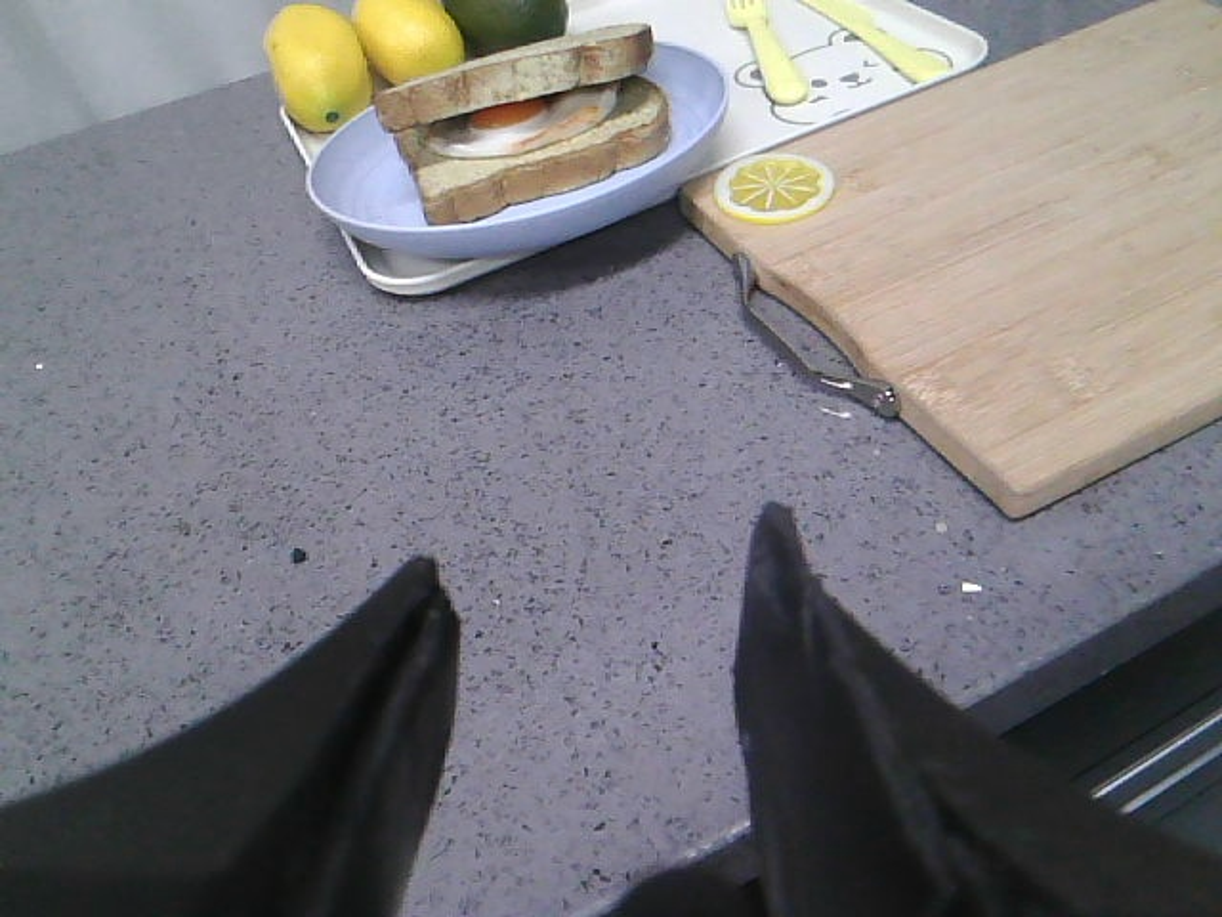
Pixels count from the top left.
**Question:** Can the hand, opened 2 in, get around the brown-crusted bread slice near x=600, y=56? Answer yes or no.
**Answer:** Yes.

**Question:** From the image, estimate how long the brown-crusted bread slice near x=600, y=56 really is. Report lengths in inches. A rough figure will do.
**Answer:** Judging from the image, the brown-crusted bread slice near x=600, y=56 is about 6 in long.

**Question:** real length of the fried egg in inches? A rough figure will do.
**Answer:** The overall length of the fried egg works out to 4 in.

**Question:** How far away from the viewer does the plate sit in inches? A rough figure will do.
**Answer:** The plate lies at roughly 20 in from the camera.

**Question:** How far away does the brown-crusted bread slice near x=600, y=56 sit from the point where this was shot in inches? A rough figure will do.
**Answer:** The depth of the brown-crusted bread slice near x=600, y=56 is 18 in.

